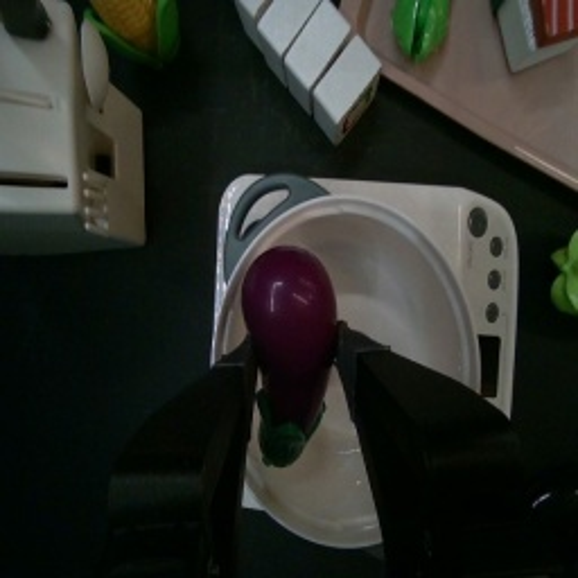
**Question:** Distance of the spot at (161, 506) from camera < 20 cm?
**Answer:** yes

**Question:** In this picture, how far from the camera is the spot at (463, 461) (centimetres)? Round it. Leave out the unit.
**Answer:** 7

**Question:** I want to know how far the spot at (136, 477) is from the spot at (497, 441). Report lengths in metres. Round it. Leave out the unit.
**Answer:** 0.07

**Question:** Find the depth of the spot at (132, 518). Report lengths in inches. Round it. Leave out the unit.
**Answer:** 3

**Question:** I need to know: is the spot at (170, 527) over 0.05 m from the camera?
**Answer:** yes

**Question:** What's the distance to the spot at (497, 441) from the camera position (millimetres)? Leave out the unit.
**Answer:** 73

